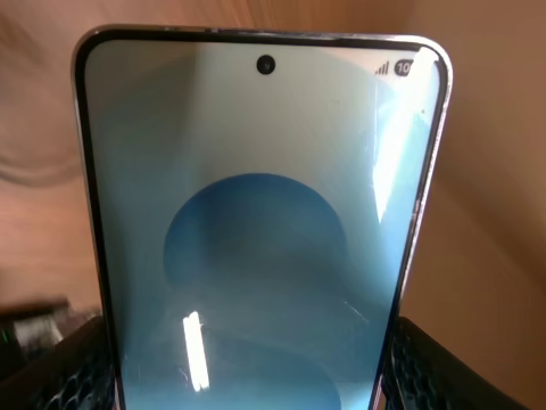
Operator: What is the Euclidean distance between pixel column 167, row 88 and pixel column 256, row 153? Answer in inches.
Robot: 0.8
Operator: Taking pixel column 373, row 267 as the reference, how far behind it is pixel column 56, row 193 in depth? Answer in inches.
Robot: 10.8
Operator: What's the 3D distance pixel column 56, row 193 to pixel column 428, row 96? Answer in inches.
Robot: 15.0
